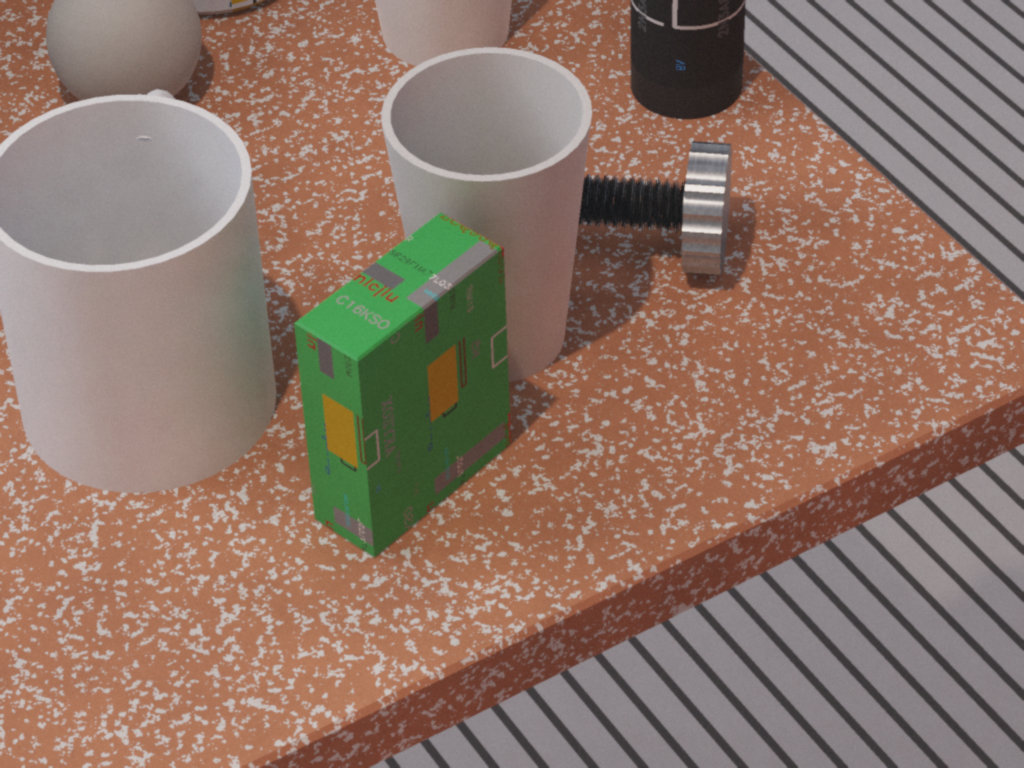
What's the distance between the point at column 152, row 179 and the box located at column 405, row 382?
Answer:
13.8cm
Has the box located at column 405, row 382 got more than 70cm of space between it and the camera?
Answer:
yep
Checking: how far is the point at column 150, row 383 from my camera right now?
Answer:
99.8cm
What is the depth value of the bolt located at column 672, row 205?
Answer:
108.8cm
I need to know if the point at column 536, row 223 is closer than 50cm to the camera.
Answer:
nope
